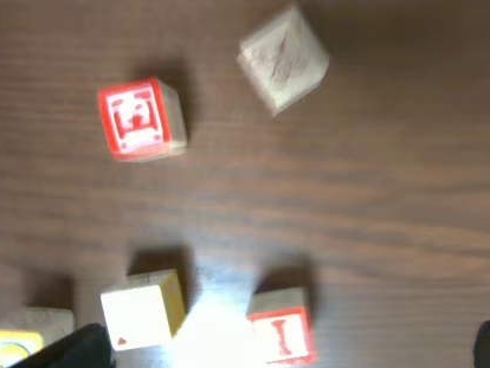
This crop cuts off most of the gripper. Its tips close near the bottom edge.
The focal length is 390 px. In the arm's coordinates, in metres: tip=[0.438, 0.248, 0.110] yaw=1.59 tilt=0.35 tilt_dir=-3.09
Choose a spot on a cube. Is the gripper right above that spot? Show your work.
Cube: pixel (279, 318)
Spot straight below the gripper: (290, 256)
Gap right in the image ≈ -0.004 m
Gap up in the image ≈ -0.025 m
Image right, in the arm's axes = (cos(yaw), sin(yaw)) = (cos(1.59), sin(1.59)) = (-0.019, 1.000)
Image up, in the arm's axes = (-sin(yaw), cos(yaw)) = (-1.000, -0.019)
Move = gap right × image right + gap up × image up = -0.004 × (-0.019, 1.000) + (-0.025) × (-1.000, -0.019) = (0.025, -0.004) m
Goal = tip + move = (0.438, 0.248) + (0.025, -0.004) = (0.463, 0.244) m
Distance to move = √(0.025² + (-0.004)²) = 0.025 m
Lined up (within 0.02 m)? 0.025 ≥ 0.02, so no
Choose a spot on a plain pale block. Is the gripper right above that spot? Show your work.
Plain pale block: pixel (34, 325)
Spot straight below the gripper: (290, 256)
Gap right in the image ≈ -0.133 m
Gap up in the image ≈ -0.033 m
Image right, in the arm's axes = (cos(yaw), sin(yaw)) = (cos(1.59), sin(1.59)) = (-0.019, 1.000)
Image up, in the arm's axes = (-sin(yaw), cos(yaw)) = (-1.000, -0.019)
Move = gap right × image right + gap up × image up = -0.133 × (-0.019, 1.000) + (-0.033) × (-1.000, -0.019) = (0.036, -0.132) m
Goal = tip + move = (0.438, 0.248) + (0.036, -0.132) = (0.474, 0.116) m
Distance to move = √(0.036² + (-0.132)²) = 0.137 m
Lined up (within 0.02 m)? 0.137 ≥ 0.02, so no
